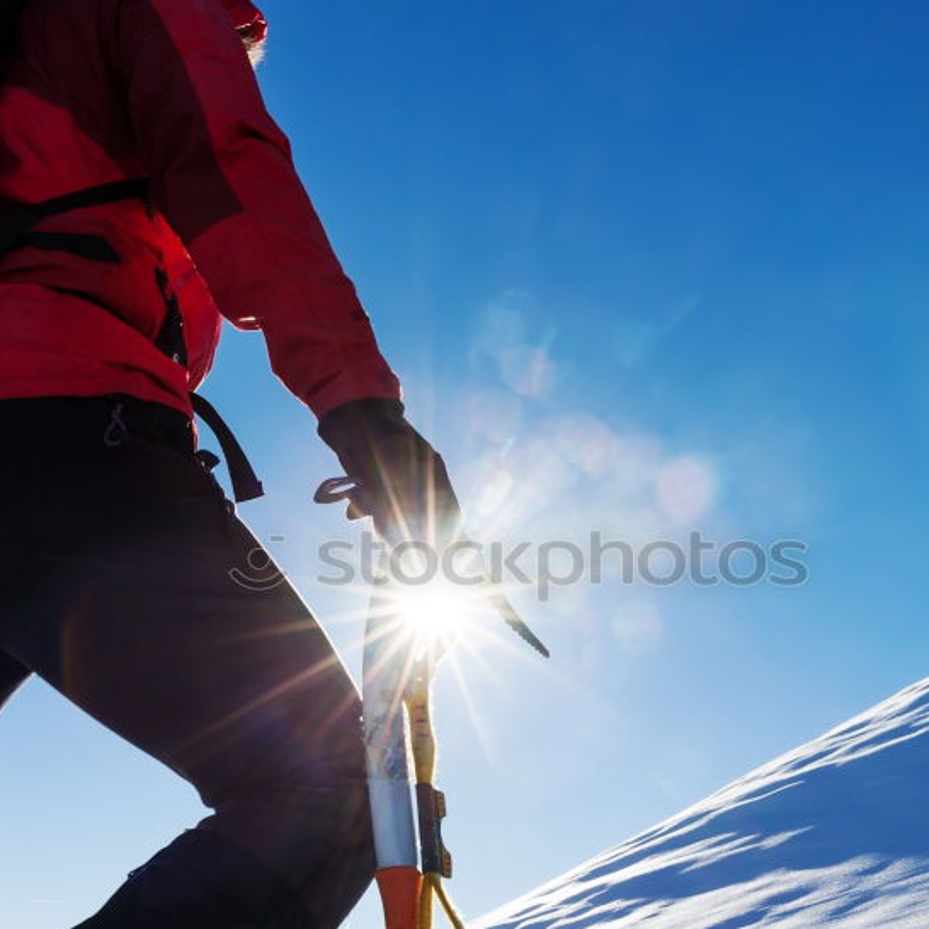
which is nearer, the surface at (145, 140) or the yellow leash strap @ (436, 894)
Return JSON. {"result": "yellow leash strap @ (436, 894)"}
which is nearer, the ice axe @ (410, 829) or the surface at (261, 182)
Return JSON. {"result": "ice axe @ (410, 829)"}
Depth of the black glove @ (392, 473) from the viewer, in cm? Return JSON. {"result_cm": 132.9}
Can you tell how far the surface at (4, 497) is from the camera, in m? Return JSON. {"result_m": 1.245}
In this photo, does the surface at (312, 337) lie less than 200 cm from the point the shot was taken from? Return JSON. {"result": true}
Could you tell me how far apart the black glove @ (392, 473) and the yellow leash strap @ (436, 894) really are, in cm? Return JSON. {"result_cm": 41.0}
